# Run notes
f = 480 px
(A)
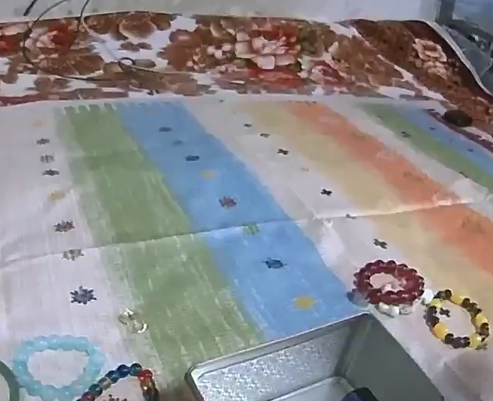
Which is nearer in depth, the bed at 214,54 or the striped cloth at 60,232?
The striped cloth
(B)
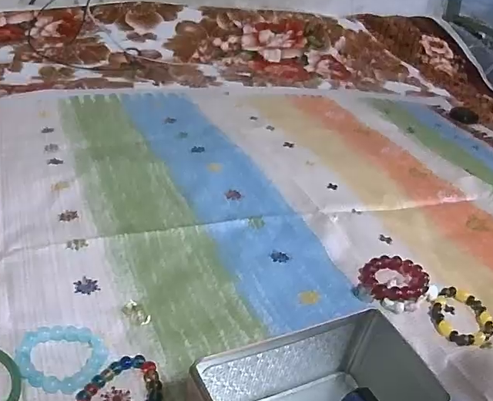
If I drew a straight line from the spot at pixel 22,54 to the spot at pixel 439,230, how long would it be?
34.9 inches
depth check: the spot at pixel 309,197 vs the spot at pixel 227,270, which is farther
The spot at pixel 309,197
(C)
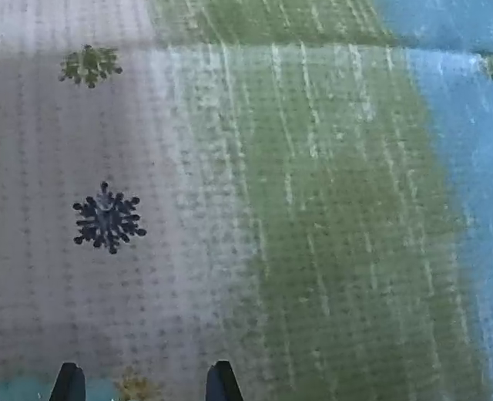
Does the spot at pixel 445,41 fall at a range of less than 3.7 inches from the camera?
No
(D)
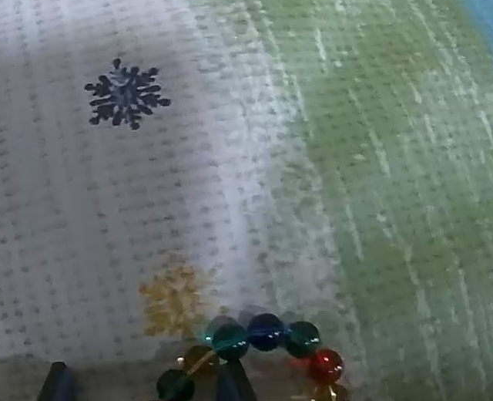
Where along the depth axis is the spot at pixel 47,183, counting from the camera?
4.8 inches
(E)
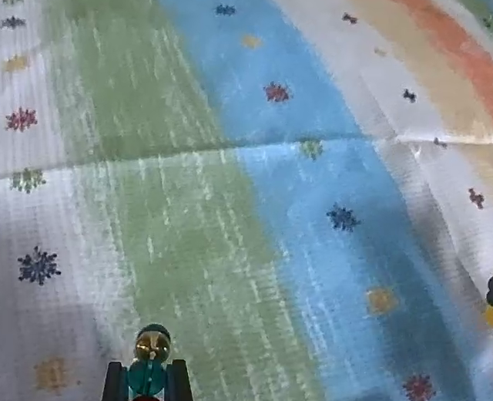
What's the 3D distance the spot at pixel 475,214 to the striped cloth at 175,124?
9.9 inches
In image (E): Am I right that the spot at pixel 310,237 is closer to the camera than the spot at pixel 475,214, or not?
Yes
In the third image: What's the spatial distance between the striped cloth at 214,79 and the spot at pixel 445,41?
5.0 inches
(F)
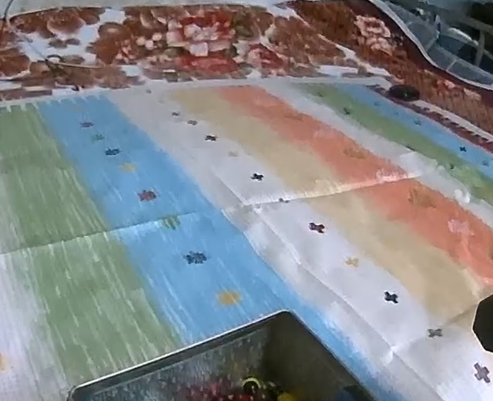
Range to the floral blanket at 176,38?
42.9 inches
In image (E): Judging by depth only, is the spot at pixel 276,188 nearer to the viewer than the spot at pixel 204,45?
Yes
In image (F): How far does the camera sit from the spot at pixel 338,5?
54.1 inches
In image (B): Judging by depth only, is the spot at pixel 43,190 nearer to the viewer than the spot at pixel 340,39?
Yes
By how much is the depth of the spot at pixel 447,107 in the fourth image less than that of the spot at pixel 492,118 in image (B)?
39.1 inches
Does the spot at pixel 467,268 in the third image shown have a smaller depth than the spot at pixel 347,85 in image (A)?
Yes
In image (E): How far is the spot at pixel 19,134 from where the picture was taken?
11.3 inches
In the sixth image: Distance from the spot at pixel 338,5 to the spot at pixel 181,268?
48.0 inches
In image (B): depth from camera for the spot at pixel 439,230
23.5 inches
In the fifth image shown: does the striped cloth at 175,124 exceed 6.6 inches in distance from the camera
Yes
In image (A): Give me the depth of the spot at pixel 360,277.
19.1 inches
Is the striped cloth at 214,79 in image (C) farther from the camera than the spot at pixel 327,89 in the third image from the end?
Yes
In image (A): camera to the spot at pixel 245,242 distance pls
20.0 inches
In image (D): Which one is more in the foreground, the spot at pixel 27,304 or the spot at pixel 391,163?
The spot at pixel 27,304
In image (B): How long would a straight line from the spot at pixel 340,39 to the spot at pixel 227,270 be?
39.3 inches
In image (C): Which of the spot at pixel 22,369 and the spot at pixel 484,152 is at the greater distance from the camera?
The spot at pixel 484,152
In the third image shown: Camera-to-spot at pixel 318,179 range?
6.8 inches
